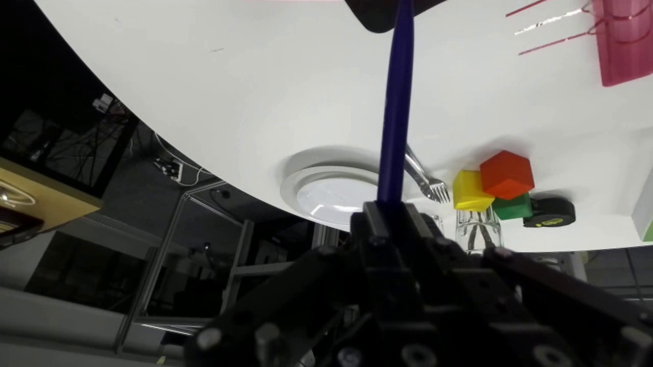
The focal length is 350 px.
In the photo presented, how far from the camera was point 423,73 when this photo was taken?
411 mm

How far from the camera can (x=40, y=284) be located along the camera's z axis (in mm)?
3663

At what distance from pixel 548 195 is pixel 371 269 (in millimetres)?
633

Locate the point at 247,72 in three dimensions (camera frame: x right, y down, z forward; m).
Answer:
(-0.094, -0.142, 0.447)

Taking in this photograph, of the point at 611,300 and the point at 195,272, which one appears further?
the point at 195,272

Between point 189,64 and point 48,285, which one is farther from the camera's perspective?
point 48,285

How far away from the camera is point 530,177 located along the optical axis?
515 millimetres

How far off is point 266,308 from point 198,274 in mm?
5092

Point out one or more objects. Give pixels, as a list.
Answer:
- pen (396,101)

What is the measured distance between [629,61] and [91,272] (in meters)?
4.870

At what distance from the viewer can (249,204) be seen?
2.812m

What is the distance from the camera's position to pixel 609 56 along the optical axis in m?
0.346

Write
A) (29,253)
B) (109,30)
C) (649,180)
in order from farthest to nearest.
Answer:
(29,253)
(649,180)
(109,30)

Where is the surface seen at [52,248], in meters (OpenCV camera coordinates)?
(-2.910, 0.716, 3.791)

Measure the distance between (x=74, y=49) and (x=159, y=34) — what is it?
0.440 feet

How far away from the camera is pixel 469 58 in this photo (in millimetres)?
384

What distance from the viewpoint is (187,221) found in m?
3.501

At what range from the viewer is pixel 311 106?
1.595 ft
